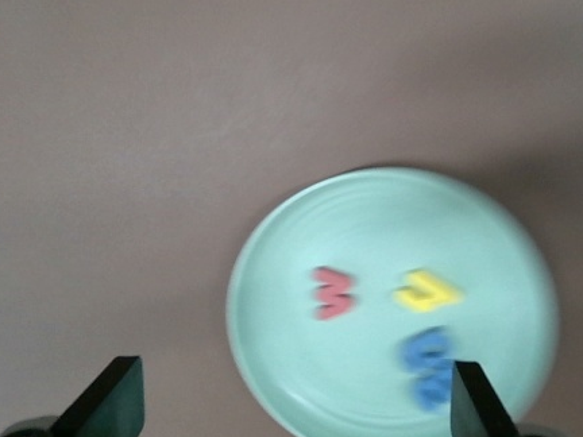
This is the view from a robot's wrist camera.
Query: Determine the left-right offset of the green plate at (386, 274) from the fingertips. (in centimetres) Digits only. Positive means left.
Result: -4.6
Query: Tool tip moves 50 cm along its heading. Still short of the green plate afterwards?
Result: no
